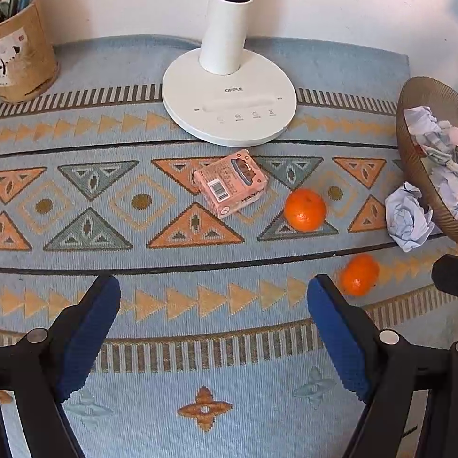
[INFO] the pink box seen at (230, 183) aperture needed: 5.8 cm
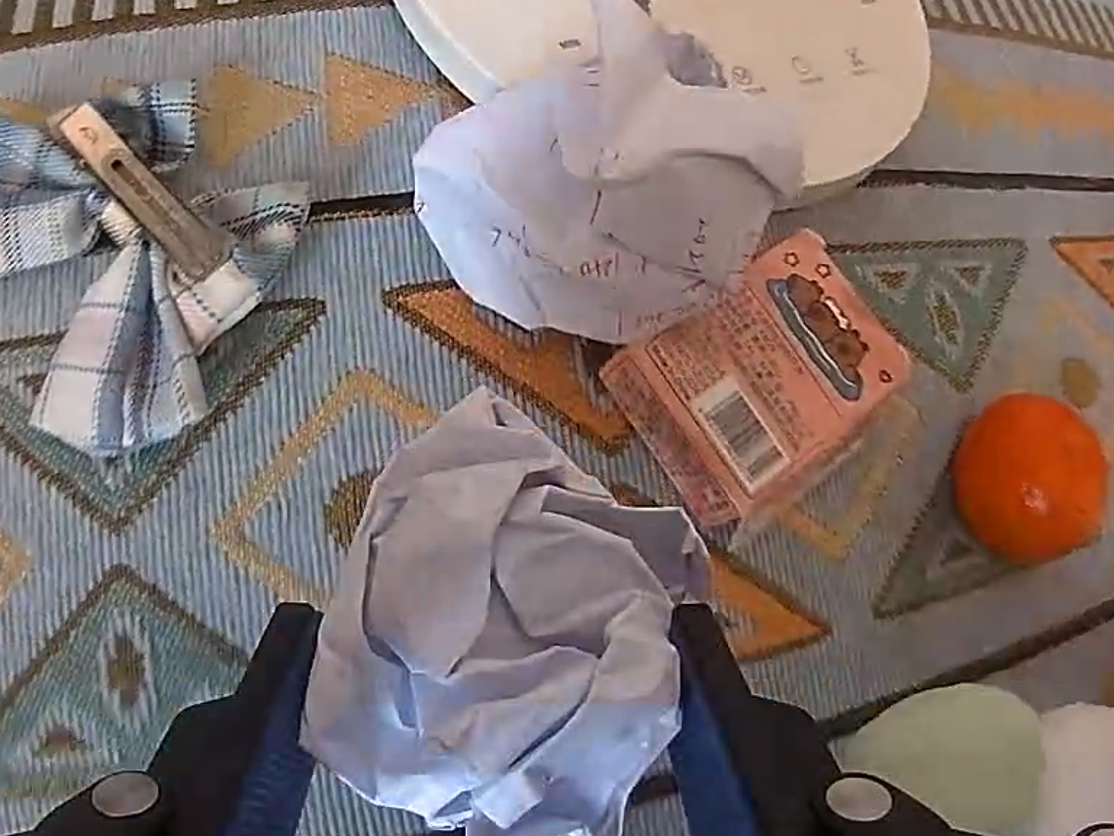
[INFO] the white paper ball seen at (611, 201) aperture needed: 5.3 cm
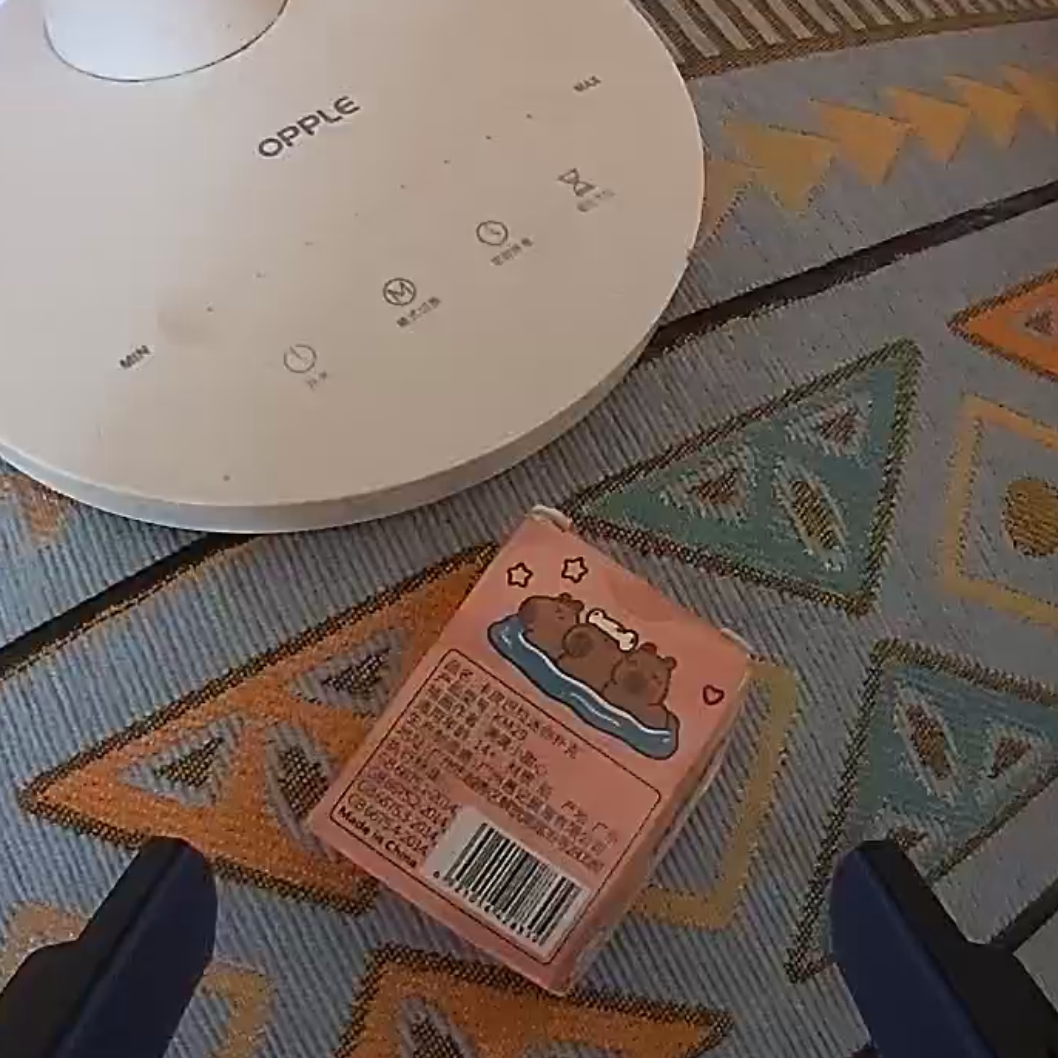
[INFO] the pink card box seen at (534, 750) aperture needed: 4.2 cm
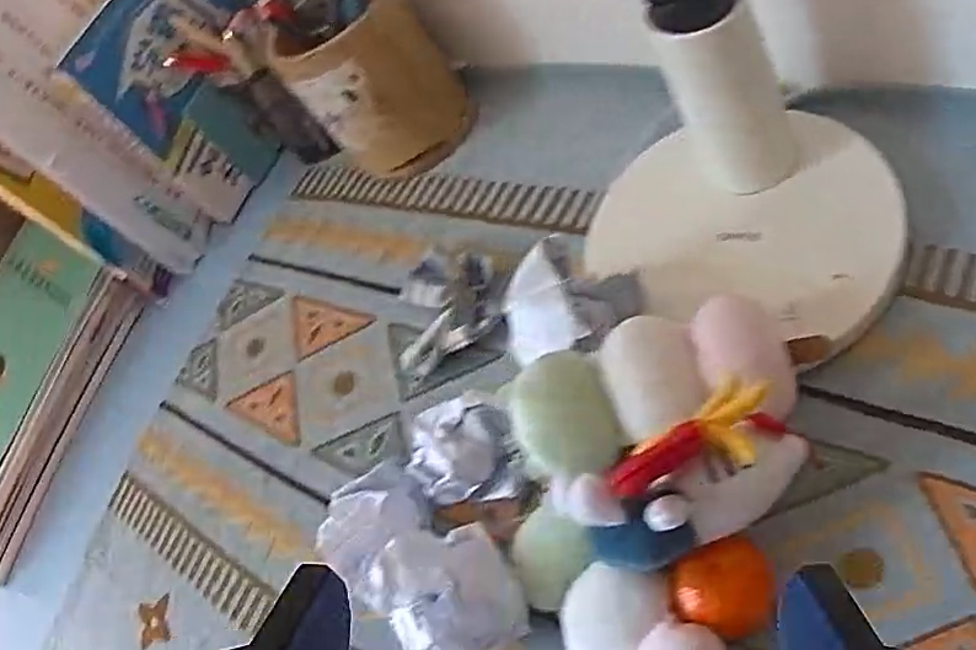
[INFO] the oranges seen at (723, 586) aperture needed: 4.0 cm
